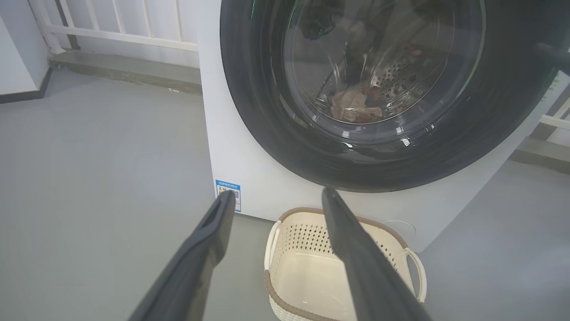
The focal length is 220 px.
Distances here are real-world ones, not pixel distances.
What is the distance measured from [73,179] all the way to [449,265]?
44.39 inches

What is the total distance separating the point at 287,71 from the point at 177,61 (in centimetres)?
114.3

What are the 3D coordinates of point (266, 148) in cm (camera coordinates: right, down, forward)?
(-3.4, -1.2, 41.0)

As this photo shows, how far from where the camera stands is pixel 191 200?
25.26 inches

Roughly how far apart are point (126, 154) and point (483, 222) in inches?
49.29

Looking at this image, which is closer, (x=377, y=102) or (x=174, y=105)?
(x=377, y=102)

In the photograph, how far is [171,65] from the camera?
1.26 metres

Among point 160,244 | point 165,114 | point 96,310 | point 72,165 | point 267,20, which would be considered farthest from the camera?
point 165,114

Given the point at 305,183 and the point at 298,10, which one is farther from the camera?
the point at 305,183

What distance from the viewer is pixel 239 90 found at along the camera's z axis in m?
0.35

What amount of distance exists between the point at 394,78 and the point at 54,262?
0.81m

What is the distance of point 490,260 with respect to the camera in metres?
0.57

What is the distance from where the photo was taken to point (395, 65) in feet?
1.14

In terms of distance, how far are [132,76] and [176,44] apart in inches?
13.63

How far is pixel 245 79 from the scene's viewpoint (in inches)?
13.35

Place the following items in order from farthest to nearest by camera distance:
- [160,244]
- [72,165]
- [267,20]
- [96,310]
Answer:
[72,165] > [160,244] > [96,310] > [267,20]

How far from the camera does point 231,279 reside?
47.5 centimetres

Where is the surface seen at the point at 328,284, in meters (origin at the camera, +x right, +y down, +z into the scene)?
(0.100, 0.296, 0.490)

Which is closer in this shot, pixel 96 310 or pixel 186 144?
pixel 96 310

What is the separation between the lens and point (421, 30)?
0.31 metres

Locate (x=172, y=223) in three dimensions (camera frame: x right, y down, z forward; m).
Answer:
(-0.299, 0.183, 0.572)

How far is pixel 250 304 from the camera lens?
1.440ft

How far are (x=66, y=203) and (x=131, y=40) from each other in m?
0.92
